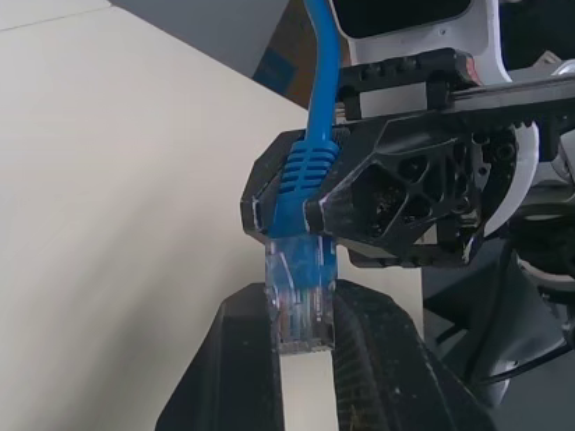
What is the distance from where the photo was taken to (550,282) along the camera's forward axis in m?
0.312

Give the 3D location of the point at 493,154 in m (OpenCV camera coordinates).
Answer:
(0.062, -0.018, 0.171)

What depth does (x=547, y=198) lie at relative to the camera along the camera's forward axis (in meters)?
0.268

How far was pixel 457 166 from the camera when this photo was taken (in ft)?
0.487

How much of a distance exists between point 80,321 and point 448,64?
181 millimetres

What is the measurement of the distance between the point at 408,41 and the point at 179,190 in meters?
0.217

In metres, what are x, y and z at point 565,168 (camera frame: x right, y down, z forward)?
(0.127, -0.022, 0.261)

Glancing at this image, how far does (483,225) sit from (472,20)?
0.064 metres

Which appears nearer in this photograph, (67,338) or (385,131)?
(385,131)

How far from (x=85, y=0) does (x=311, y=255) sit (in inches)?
22.04

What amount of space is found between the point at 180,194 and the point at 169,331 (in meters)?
0.119

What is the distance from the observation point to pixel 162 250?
30.5 centimetres

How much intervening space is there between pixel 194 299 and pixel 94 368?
0.074 metres

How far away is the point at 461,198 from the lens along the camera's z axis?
0.155m

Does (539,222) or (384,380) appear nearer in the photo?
(384,380)

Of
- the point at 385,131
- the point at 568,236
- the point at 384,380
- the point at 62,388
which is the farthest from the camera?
the point at 568,236

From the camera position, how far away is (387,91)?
0.550 ft

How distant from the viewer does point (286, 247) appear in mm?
97

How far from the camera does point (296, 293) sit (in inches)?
3.73

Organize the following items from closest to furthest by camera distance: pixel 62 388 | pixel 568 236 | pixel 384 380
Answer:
pixel 384 380 → pixel 62 388 → pixel 568 236

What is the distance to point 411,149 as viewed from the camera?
13.1cm

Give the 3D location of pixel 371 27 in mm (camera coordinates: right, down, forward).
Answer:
(26, -58, 175)

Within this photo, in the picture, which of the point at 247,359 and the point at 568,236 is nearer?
the point at 247,359
